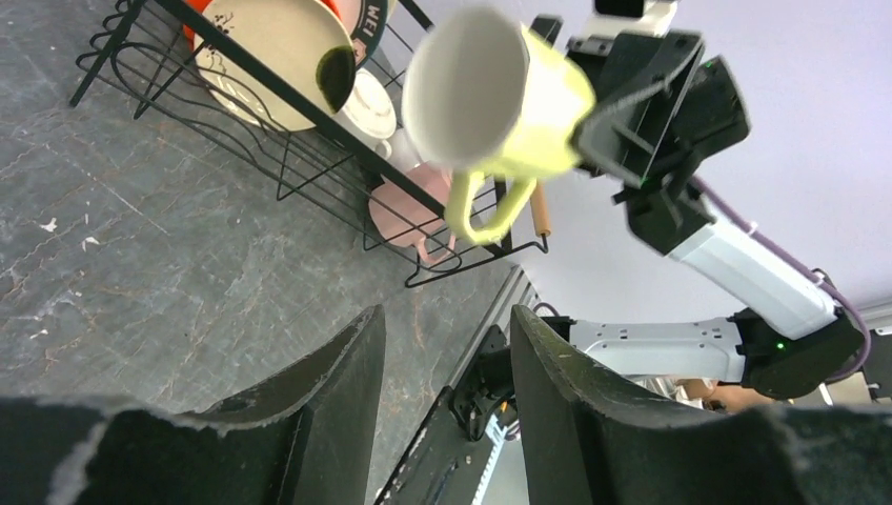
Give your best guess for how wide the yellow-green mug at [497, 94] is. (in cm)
9.7 centimeters
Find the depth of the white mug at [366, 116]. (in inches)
21.6 inches
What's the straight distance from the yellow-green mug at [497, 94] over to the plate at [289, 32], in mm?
322 millimeters
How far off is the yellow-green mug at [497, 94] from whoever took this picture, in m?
0.215 meters
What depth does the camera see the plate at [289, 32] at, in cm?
44.1 centimeters
